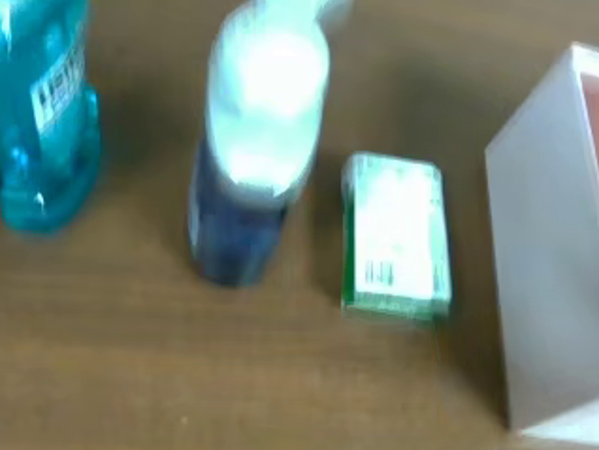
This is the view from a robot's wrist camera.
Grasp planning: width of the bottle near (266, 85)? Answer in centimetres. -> About 4.2 cm.
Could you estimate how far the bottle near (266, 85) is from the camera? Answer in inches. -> About 8.3 in.
